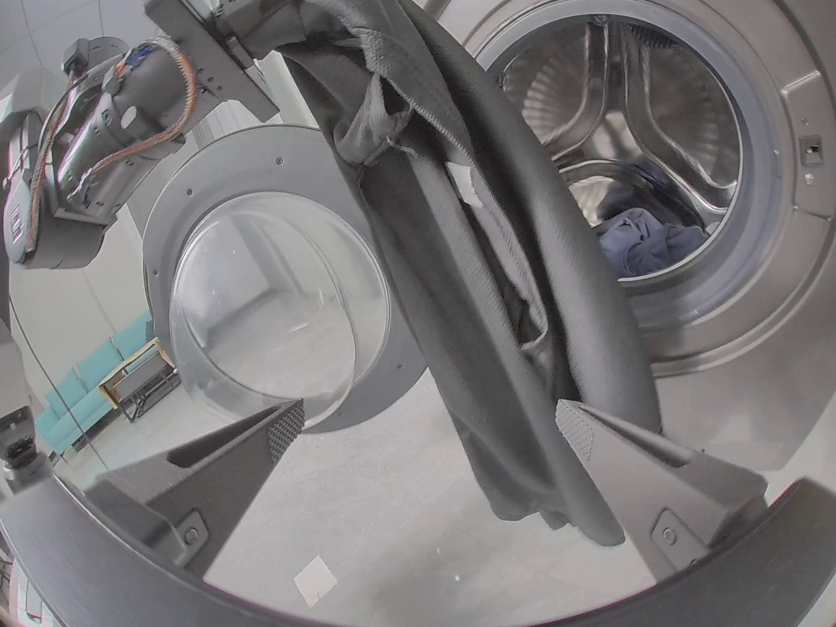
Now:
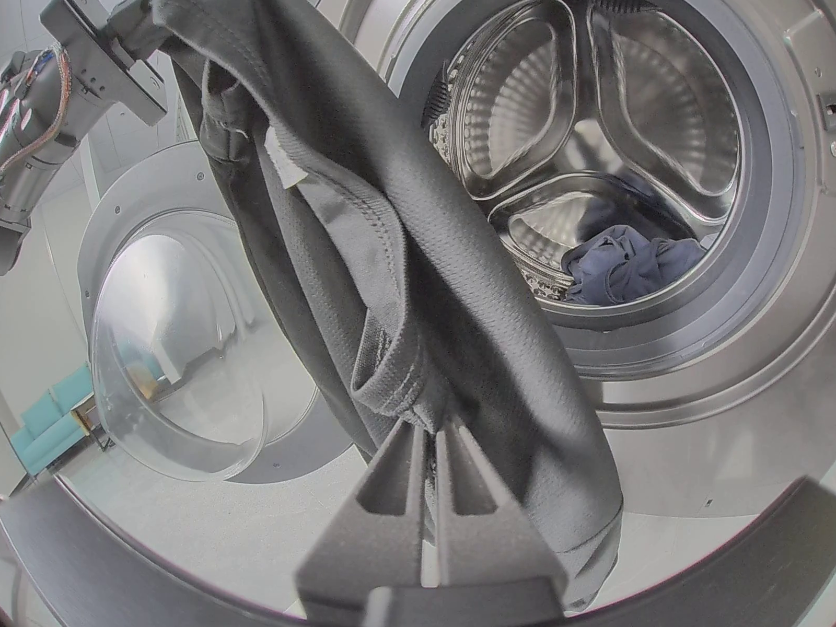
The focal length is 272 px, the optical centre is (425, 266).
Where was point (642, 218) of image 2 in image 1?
[656, 202]
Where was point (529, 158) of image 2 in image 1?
[559, 143]
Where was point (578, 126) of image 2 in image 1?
[606, 117]
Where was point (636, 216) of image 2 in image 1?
[651, 200]
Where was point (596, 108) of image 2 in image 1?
[623, 103]
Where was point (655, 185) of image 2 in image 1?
[670, 174]
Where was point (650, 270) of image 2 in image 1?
[661, 250]
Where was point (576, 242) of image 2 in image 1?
[597, 220]
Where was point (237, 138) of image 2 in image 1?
[384, 148]
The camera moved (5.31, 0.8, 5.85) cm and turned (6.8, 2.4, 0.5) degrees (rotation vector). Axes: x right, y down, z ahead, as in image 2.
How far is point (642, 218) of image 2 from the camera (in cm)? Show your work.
In image 1: (656, 202)
Lens distortion: too large to triangulate
Depth ≈ 35.9 cm
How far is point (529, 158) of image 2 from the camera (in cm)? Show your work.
In image 1: (559, 143)
Lens distortion: too large to triangulate
Depth ≈ 43.1 cm
